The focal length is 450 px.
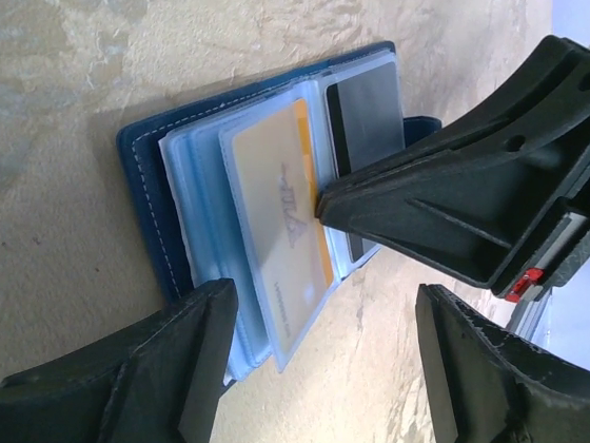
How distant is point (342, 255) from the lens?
21.8 cm

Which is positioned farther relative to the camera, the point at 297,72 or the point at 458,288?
the point at 458,288

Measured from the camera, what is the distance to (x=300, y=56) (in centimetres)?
18.3

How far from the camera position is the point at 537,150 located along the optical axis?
0.526 feet

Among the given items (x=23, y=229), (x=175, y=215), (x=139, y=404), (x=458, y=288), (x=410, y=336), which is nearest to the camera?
(x=139, y=404)

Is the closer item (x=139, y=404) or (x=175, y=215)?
(x=139, y=404)

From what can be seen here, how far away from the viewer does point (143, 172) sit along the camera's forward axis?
0.135 meters

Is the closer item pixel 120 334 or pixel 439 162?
pixel 120 334

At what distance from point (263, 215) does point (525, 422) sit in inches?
4.48

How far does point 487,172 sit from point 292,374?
12.5cm

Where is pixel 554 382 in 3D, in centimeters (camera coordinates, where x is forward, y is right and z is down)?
(6.7, 4.1, 2.5)

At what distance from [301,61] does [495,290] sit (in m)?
0.126

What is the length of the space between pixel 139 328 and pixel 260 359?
0.264ft

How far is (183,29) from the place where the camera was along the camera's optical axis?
0.143 m

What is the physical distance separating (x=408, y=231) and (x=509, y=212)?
0.138ft

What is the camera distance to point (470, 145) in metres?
0.171

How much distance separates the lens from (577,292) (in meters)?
0.670

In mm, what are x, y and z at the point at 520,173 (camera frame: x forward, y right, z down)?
(168, 89, -19)

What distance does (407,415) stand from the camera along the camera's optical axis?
327 millimetres

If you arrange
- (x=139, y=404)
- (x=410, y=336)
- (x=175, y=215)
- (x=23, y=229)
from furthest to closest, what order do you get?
(x=410, y=336)
(x=175, y=215)
(x=23, y=229)
(x=139, y=404)

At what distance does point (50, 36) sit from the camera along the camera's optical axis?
11.7 cm

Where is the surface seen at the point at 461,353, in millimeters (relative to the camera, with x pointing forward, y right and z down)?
(91, 35, 28)

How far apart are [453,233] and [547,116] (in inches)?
2.34
